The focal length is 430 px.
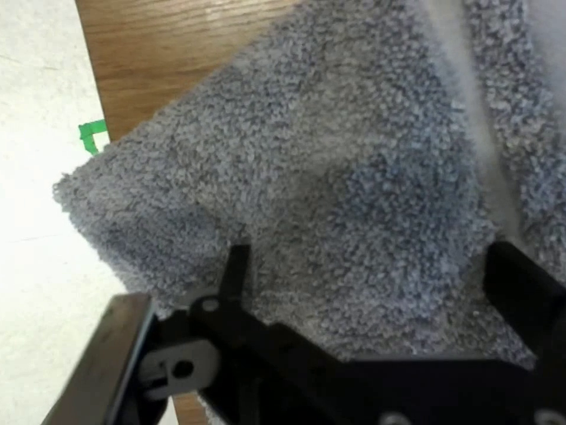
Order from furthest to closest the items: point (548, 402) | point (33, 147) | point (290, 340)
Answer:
point (33, 147)
point (290, 340)
point (548, 402)

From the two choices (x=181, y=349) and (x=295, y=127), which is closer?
(x=181, y=349)

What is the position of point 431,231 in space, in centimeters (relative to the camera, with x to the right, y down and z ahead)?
(5.1, 0.6, 14.7)

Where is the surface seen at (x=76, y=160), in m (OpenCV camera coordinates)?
(-0.426, -0.108, 0.908)

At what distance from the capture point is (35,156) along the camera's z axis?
0.91 meters

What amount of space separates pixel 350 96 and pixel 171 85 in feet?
0.21

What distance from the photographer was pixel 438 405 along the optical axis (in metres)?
0.08

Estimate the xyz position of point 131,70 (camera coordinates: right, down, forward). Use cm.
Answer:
(-5.5, -5.1, 15.8)

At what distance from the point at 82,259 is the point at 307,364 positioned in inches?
38.42

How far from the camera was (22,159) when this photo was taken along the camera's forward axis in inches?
36.16

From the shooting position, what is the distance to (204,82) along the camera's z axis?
15.2 centimetres

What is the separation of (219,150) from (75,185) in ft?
0.18

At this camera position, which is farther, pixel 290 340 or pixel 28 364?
pixel 28 364

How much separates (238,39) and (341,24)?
3.6 centimetres

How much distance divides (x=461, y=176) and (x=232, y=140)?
0.257 ft

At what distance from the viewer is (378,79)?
139 millimetres

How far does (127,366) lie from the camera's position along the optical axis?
93mm

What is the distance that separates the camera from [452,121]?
140 mm

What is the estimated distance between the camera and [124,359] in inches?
3.72

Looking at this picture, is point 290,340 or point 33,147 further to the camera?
point 33,147

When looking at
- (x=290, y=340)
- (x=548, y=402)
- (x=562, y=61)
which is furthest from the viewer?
(x=562, y=61)

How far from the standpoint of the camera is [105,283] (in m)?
0.96

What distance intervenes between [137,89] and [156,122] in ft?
0.05
